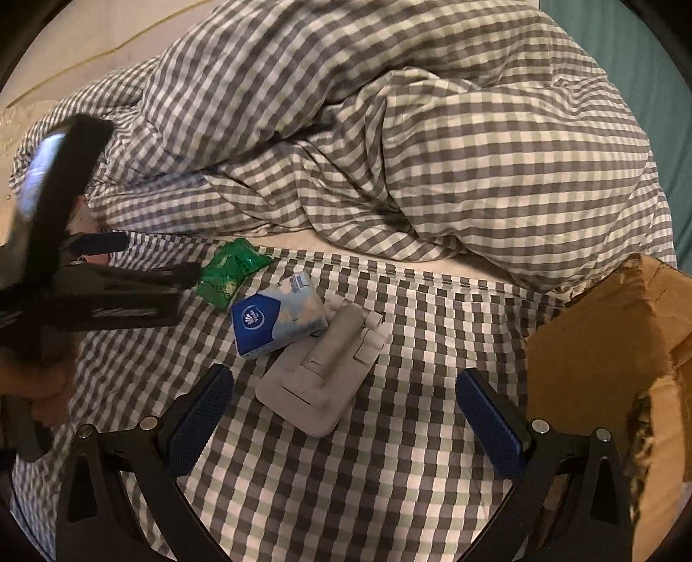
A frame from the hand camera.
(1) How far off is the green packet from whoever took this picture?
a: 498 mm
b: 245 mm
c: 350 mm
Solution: b
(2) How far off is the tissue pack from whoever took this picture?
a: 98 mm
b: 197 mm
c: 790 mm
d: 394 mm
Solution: b
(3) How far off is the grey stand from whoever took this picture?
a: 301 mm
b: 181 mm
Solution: b
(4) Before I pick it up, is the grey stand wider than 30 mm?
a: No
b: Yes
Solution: b
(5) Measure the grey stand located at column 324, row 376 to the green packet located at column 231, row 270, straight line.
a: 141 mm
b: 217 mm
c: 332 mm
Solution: a
